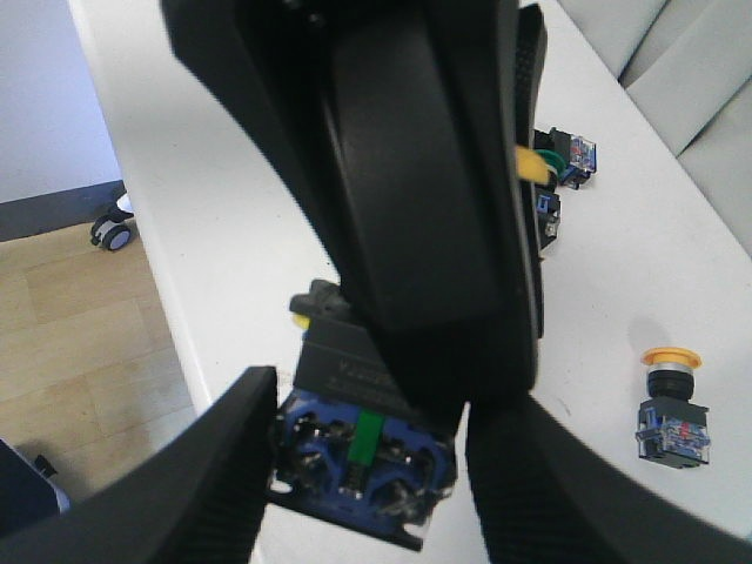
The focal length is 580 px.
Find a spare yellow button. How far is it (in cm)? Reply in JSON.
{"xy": [670, 400], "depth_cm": 39.3}
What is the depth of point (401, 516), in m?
0.110
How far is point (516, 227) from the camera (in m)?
0.081
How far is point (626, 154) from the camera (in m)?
0.533
